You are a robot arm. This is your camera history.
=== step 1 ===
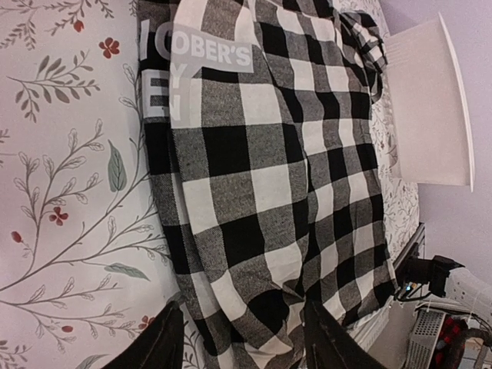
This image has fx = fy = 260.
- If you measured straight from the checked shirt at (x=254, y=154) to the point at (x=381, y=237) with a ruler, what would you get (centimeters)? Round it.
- 27 centimetres
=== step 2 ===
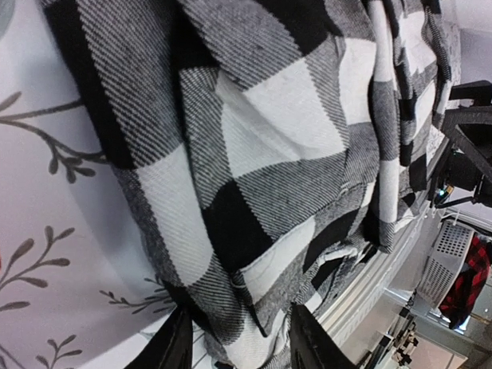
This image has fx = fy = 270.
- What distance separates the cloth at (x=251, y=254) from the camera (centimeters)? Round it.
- 9 centimetres
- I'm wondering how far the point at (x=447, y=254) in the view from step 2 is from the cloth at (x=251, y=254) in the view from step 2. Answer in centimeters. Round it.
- 77 centimetres
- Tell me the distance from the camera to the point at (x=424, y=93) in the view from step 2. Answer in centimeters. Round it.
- 14 centimetres
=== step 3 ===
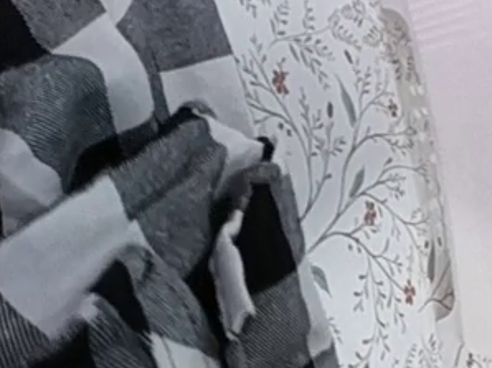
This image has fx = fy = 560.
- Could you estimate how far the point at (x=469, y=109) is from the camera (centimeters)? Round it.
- 36 centimetres
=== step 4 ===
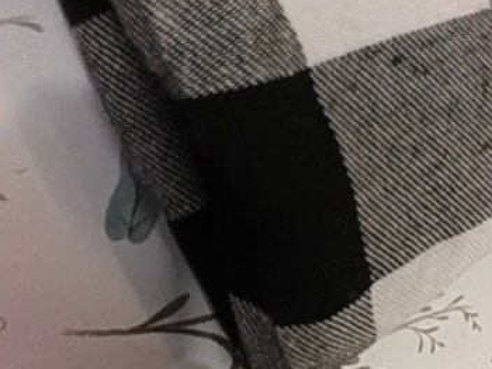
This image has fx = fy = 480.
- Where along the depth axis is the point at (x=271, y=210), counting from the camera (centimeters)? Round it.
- 7 centimetres
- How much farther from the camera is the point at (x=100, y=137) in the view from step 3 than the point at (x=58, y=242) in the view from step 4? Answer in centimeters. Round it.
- 7 centimetres
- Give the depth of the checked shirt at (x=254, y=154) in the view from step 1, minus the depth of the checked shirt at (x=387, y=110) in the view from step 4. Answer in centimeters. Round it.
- 14 centimetres
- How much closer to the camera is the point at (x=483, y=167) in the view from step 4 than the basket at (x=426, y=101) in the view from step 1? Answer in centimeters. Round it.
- 30 centimetres
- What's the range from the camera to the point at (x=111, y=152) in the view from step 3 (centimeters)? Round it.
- 16 centimetres
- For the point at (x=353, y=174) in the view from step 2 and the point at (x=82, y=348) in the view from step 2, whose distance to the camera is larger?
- the point at (x=353, y=174) in the view from step 2
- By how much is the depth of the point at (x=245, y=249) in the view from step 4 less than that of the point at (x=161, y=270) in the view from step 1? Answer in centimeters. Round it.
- 11 centimetres
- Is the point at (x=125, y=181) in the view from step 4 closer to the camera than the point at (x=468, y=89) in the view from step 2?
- yes
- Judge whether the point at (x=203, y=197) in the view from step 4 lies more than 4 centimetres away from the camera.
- yes
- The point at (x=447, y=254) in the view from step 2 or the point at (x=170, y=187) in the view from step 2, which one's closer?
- the point at (x=170, y=187) in the view from step 2
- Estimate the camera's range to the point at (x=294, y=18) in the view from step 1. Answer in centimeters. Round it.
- 29 centimetres
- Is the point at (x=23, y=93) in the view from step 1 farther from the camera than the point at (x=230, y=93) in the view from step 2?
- yes
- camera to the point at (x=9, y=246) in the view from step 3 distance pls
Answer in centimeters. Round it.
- 10 centimetres
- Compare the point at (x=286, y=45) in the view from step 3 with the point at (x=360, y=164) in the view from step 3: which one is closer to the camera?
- the point at (x=286, y=45) in the view from step 3
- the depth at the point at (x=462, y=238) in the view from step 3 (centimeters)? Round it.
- 38 centimetres
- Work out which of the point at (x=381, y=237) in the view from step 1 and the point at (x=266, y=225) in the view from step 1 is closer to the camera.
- the point at (x=266, y=225) in the view from step 1
